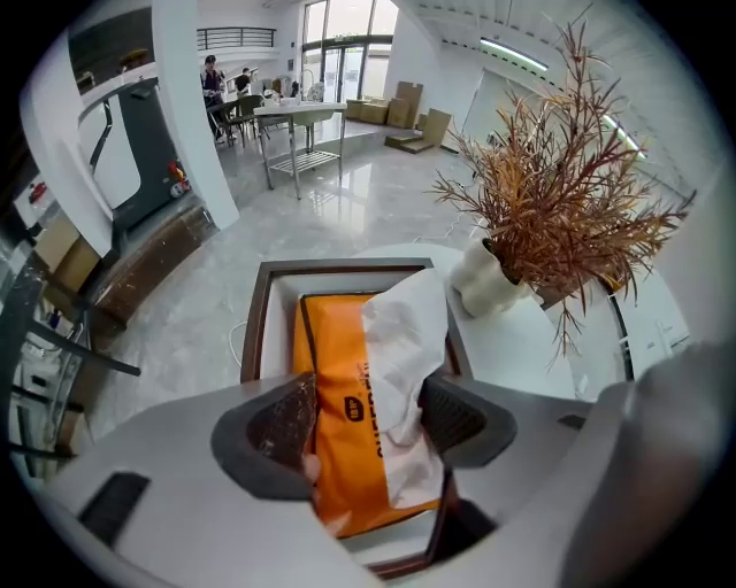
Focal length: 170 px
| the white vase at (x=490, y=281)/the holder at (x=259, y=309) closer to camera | The holder. |
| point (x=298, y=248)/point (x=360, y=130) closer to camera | Point (x=298, y=248). |
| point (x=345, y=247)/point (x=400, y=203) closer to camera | Point (x=345, y=247). |
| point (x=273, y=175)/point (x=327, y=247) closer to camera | Point (x=327, y=247). |
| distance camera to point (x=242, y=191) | 125.1 centimeters. |
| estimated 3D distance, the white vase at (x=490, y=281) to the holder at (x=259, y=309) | 21.5 centimeters. |
